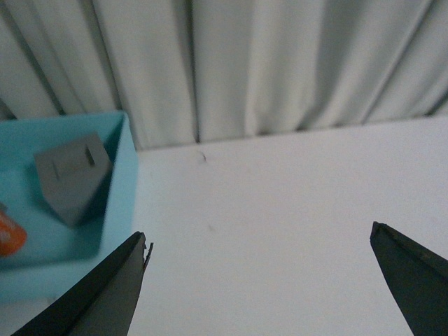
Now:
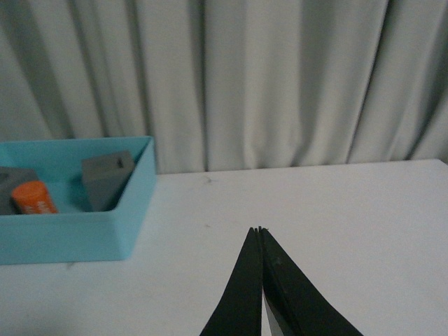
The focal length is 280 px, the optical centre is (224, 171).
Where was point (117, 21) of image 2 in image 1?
out of view
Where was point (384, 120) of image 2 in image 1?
[420, 74]
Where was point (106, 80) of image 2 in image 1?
[43, 36]
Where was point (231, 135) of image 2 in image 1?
[230, 101]
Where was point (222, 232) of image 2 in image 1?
[232, 236]
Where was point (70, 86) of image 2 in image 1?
out of view
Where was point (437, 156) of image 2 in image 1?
out of view
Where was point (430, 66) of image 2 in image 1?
out of view
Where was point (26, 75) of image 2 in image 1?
out of view
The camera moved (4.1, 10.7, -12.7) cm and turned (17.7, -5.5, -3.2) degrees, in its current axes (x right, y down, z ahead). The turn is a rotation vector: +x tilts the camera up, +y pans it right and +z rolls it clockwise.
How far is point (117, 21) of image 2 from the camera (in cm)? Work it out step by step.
In image 1: out of view, so can't triangulate
Estimated depth: about 45.2 cm
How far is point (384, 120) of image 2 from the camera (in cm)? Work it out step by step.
In image 1: (420, 74)
Lens distortion: small
Corrected for the turn = (420, 74) rotated by (-17.7, 5.5, 3.2) degrees = (454, 172)
Disparity in x = 454 - 384 = 70 px
Pixels from centre = 454 - 224 = 230 px
Depth = (focal length * move right - pixels from centre * move ahead) / disparity = (280 * 4.1 - 230 * (-12.7)) / 70 = (1148 - (-2921)) / 70 = 4069 / 70 = 58.1 cm
